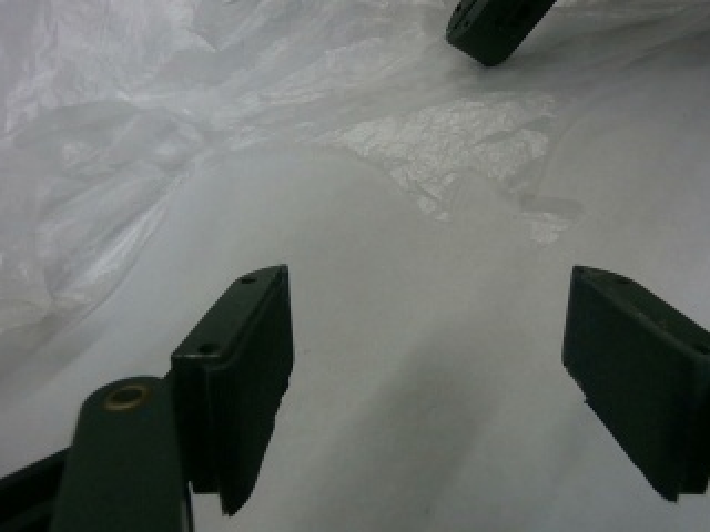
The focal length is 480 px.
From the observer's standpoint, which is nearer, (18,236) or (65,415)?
(65,415)

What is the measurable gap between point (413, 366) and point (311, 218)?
0.222 feet

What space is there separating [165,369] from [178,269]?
0.122 feet

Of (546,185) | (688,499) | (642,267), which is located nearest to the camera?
(688,499)

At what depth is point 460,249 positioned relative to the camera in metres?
0.162

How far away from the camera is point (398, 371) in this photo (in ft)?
0.475

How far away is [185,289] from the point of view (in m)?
0.173

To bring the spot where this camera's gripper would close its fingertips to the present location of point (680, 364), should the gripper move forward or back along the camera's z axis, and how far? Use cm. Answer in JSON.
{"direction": "back", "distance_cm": 4.5}

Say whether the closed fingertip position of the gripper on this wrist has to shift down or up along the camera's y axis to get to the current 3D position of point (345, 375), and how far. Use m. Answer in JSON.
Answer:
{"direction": "down", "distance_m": 0.026}

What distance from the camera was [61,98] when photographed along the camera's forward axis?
238 mm

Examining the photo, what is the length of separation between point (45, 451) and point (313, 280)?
96 millimetres

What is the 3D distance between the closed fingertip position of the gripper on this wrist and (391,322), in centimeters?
4.2

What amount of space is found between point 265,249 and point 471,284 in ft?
0.242

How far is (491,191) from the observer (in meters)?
0.171

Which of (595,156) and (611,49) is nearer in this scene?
(595,156)

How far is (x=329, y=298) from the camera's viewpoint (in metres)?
0.161

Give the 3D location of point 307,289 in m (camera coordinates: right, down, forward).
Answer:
(-0.016, 0.008, 0.164)

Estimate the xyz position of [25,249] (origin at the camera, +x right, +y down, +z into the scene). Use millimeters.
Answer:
(-126, -6, 194)

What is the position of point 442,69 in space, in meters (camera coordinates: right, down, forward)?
(0.038, -0.085, 0.205)

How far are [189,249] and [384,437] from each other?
0.325 feet

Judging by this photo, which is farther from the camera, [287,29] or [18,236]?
[287,29]

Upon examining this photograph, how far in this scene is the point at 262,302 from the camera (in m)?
0.087

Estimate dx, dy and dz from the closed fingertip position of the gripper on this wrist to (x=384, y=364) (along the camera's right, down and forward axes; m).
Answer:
(-0.009, 0.022, 0.034)

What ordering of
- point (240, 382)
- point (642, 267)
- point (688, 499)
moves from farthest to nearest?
point (642, 267) → point (688, 499) → point (240, 382)

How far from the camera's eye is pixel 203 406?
0.069 meters

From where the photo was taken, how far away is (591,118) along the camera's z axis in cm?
18.0

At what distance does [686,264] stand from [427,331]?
86 mm
